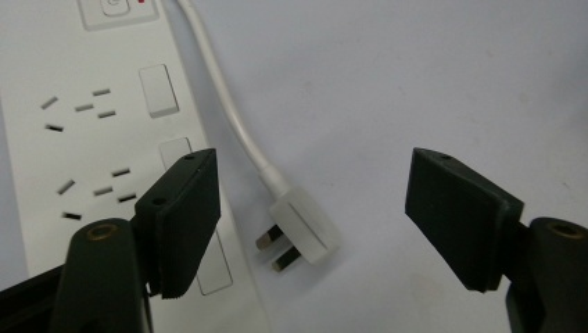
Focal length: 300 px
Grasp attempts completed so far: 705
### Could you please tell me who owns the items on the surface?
Sorry, the photo can't tell me that.

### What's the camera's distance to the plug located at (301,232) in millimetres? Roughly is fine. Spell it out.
one hundred thirty-nine millimetres

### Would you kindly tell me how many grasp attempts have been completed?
So far, 705 grasp attempts have been completed.

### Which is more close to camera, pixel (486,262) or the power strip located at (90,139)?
pixel (486,262)

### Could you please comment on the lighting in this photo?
The lighting is rather dim and soft, with a slightly bluish cast.

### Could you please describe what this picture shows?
Two dark gripper fingers are open above a pale surface, with a white power strip on the left and a white plug on a cable between them.

